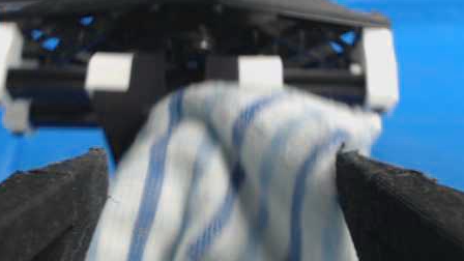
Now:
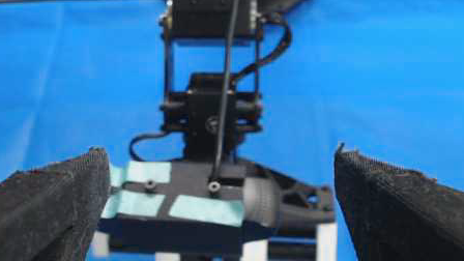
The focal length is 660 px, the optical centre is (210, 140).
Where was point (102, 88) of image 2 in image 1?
hidden
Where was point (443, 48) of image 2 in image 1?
[463, 63]
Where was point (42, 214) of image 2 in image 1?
on the gripper
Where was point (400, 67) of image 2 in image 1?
[416, 87]
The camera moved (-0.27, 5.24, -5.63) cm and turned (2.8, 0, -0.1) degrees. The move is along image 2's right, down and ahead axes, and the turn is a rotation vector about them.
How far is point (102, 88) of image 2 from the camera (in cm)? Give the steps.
In image 1: hidden, so can't triangulate
Estimated depth ≈ 64.6 cm
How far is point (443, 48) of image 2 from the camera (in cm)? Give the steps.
In image 1: (463, 63)
Lens distortion: small
With the camera's turn undone = (463, 63) rotated by (-2.8, 0, 0.1) degrees = (462, 96)
Shift in y = 96 - 48 = 48 px
Pixels from centre = 96 - 140 = -44 px
Depth = (focal length · move down - pixels from centre · move ahead) / shift = (660 · 5.24 - (-44) · (-5.63)) / 48 = (3458.4 - 247.72) / 48 = 3210.68 / 48 = 66.9 cm
